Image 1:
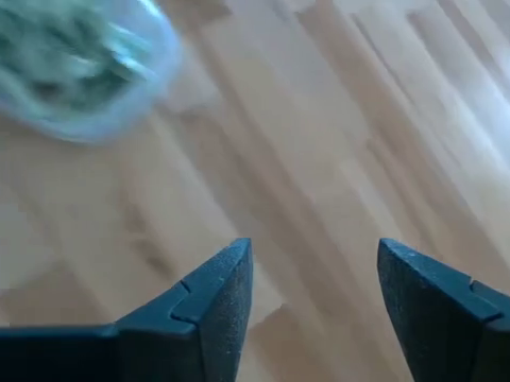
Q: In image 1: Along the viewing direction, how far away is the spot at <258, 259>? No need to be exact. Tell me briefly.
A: 9 inches.
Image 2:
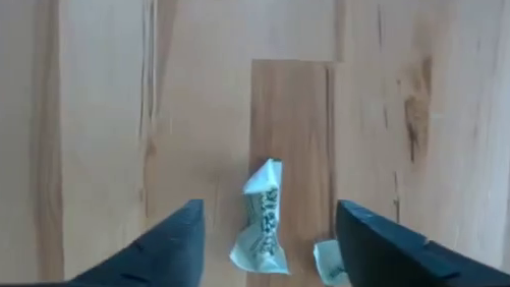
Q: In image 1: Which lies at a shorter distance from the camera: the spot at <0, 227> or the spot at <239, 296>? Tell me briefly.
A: Going with the spot at <239, 296>.
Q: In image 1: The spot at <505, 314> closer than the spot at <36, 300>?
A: yes
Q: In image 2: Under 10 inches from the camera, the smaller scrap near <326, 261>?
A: yes
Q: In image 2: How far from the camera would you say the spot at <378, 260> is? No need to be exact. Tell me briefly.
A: Looks like 3 inches.
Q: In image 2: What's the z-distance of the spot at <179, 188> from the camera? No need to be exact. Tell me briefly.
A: Somewhere near 6 inches.
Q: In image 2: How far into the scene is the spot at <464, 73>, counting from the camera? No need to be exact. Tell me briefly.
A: Approximately 6 inches.
